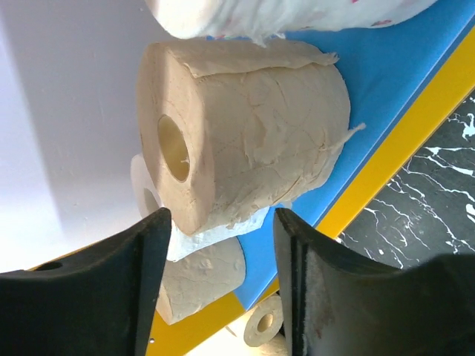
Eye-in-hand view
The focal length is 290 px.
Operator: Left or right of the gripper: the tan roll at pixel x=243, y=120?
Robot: right
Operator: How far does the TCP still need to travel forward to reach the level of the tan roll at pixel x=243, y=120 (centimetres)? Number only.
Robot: 3
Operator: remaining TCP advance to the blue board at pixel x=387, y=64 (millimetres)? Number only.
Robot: 71
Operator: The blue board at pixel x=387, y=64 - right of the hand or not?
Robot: Yes
